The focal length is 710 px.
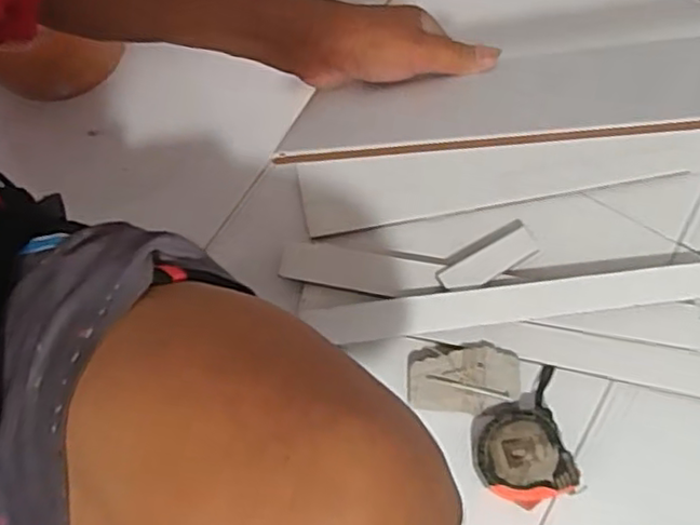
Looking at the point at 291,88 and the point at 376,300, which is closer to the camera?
the point at 376,300

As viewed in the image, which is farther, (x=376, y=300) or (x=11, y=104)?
(x=11, y=104)

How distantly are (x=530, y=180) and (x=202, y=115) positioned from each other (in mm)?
360

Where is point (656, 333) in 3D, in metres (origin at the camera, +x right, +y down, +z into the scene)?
(0.288, 0.067, 0.666)

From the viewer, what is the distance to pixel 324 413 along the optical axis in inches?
11.74

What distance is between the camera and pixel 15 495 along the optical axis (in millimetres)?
390

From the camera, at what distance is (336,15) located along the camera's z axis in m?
0.475

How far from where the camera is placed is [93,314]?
36.9cm

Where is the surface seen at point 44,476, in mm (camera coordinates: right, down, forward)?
(-157, 111, 365)

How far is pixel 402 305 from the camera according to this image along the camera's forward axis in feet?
2.157

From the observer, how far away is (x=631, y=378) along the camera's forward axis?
65.9 cm

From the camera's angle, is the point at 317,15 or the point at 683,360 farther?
the point at 683,360

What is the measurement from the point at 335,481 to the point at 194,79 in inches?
23.45

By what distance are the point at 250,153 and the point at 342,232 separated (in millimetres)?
144

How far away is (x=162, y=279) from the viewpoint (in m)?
0.401

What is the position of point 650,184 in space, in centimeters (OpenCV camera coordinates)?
(31.3, -8.1, 73.5)

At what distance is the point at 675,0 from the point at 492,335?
46.8 cm

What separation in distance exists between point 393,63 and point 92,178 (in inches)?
15.24

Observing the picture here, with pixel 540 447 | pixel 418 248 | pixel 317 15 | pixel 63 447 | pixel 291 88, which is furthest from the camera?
pixel 291 88

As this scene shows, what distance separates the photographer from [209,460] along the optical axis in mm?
291

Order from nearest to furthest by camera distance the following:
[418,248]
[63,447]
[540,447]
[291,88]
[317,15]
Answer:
[63,447], [317,15], [540,447], [418,248], [291,88]

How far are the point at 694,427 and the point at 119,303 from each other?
20.89 inches

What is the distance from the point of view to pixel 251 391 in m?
0.308
